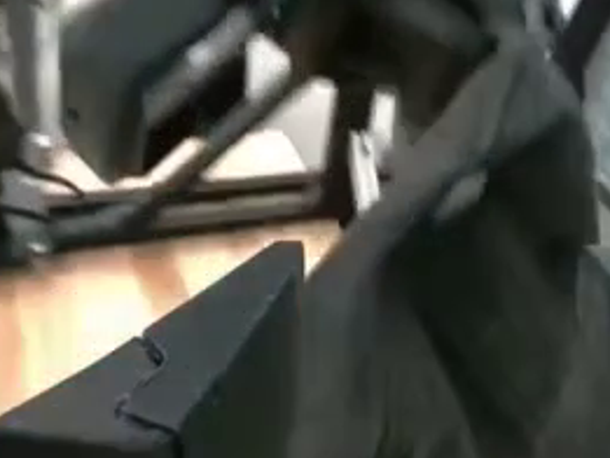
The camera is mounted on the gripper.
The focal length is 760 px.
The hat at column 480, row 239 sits 207mm from the camera.
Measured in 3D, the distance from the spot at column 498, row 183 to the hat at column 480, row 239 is 16mm.
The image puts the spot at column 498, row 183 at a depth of 204mm.
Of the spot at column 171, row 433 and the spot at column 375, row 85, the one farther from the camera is the spot at column 375, row 85.
